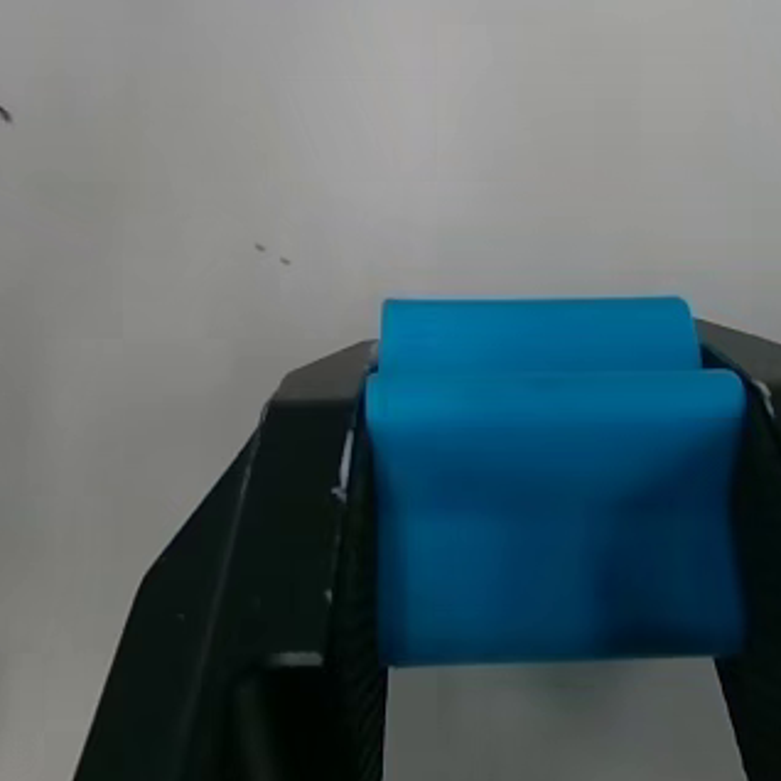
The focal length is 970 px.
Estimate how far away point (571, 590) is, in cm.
7.5
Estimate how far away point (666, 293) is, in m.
0.12
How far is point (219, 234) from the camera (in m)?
0.13
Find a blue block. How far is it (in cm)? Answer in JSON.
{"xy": [561, 480], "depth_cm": 7.5}
